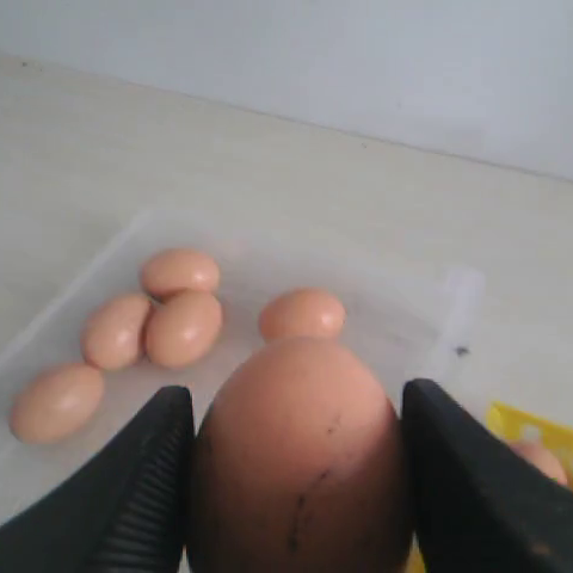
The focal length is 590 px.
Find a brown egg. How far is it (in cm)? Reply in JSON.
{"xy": [60, 400], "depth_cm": 34.6}
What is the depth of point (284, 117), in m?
0.590
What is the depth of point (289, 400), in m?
0.096
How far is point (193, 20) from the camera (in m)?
0.560
